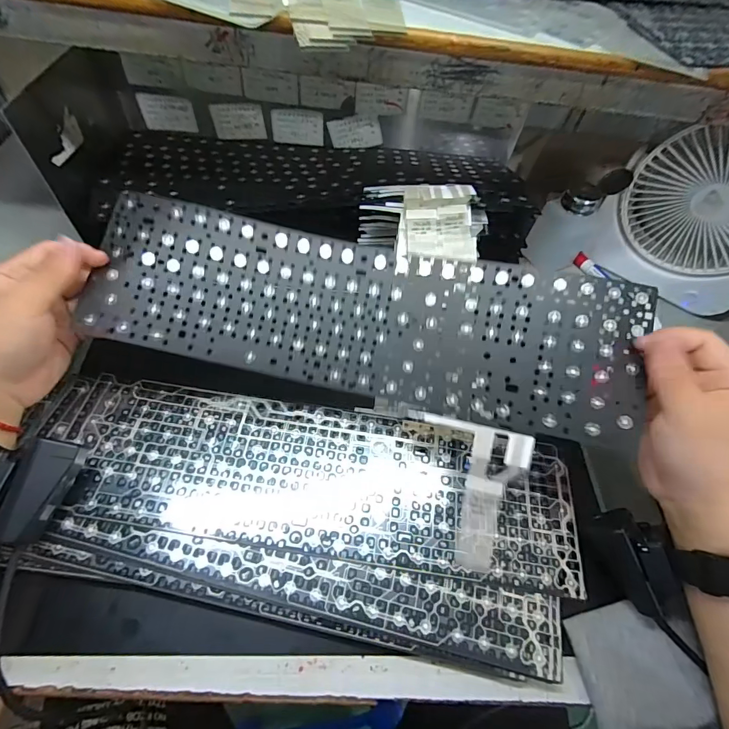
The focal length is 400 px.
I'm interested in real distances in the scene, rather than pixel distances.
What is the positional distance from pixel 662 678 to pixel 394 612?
19.8 centimetres

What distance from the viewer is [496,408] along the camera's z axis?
302mm

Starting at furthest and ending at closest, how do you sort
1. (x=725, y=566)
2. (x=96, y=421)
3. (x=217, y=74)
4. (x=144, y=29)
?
(x=217, y=74) > (x=96, y=421) > (x=144, y=29) > (x=725, y=566)

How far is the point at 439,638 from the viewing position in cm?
27.7

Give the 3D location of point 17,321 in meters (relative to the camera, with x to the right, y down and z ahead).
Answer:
(-0.234, -0.029, 0.269)

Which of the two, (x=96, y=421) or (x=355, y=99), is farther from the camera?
(x=355, y=99)

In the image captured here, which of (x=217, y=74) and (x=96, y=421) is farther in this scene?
(x=217, y=74)

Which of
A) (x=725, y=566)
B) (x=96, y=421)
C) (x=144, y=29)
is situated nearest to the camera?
(x=725, y=566)

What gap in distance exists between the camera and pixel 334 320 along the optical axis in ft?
1.10

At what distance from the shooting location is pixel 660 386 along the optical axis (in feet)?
0.86

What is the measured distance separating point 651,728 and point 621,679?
0.03 metres

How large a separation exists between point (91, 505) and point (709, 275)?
671 millimetres

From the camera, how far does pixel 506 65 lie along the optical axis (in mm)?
282

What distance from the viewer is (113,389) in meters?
0.36

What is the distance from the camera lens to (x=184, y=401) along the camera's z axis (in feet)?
1.17

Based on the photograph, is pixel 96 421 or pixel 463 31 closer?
pixel 463 31

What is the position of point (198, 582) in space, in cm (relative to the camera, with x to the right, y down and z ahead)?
(-11.7, 15.4, 28.2)

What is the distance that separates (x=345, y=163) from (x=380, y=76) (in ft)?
0.54

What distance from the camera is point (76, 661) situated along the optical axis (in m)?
0.26

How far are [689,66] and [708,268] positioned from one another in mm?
280

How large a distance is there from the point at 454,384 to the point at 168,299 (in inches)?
9.25

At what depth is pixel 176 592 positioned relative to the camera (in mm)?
282

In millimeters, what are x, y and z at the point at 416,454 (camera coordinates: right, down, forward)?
(45, 77, 345)
